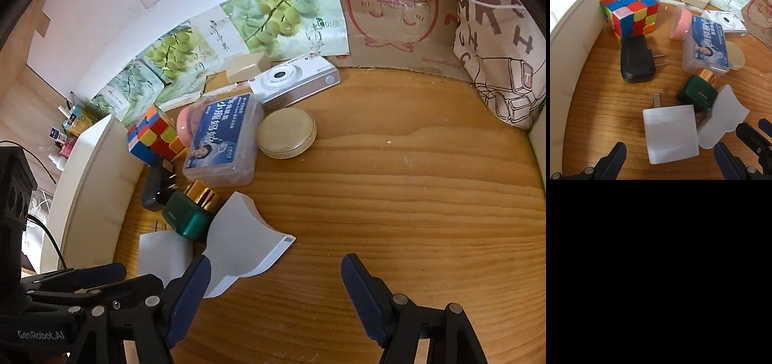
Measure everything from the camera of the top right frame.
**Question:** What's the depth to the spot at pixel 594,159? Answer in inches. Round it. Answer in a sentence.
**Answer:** The camera depth at the spot at pixel 594,159 is 5 inches.

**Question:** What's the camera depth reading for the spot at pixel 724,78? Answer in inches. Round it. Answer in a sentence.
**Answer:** The camera sees the spot at pixel 724,78 at a depth of 7 inches.

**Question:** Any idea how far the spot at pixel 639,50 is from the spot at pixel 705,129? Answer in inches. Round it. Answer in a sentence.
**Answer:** As the crow flies, the spot at pixel 639,50 to the spot at pixel 705,129 is 5 inches.

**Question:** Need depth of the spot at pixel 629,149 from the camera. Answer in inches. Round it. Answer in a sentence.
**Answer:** As far as I can tell, the spot at pixel 629,149 is 5 inches from the camera.

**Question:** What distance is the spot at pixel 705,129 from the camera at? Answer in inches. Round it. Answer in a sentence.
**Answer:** The spot at pixel 705,129 is at a depth of 6 inches.

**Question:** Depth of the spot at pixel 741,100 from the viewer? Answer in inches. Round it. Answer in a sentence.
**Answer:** Relative to the camera, the spot at pixel 741,100 sits at a depth of 7 inches.

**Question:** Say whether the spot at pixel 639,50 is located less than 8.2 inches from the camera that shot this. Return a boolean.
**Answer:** True

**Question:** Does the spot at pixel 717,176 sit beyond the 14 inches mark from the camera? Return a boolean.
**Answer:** False

